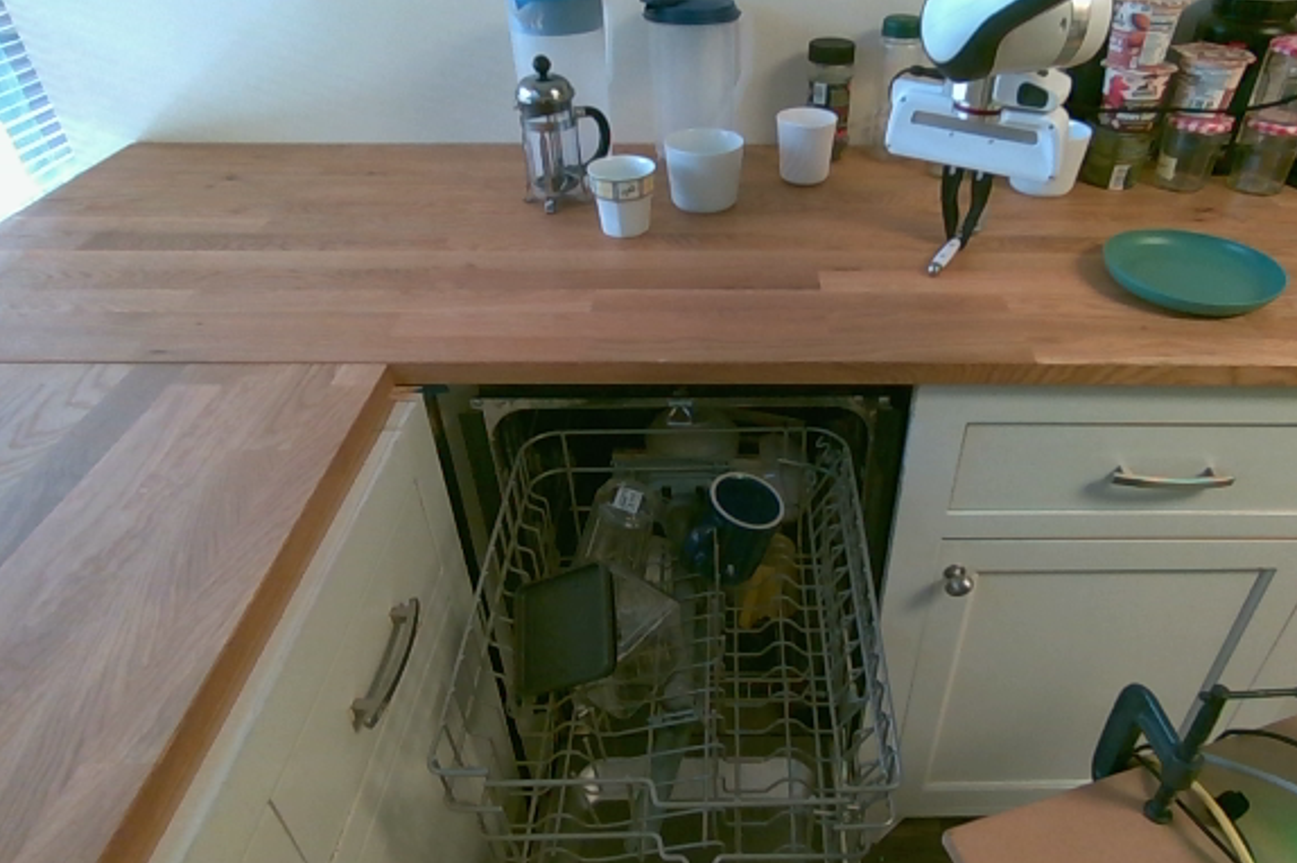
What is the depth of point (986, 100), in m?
0.932
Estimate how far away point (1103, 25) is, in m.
0.815
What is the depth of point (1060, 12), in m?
0.795
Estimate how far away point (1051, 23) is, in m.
0.796
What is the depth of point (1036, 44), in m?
0.803
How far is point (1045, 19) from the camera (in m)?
0.792
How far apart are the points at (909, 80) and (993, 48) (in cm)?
22.4
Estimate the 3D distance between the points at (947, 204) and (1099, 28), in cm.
26.4
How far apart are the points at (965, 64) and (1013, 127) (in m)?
0.183
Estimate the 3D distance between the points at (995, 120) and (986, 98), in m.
0.040
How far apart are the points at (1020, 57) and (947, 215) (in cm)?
25.8
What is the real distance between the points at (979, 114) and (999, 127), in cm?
3.0
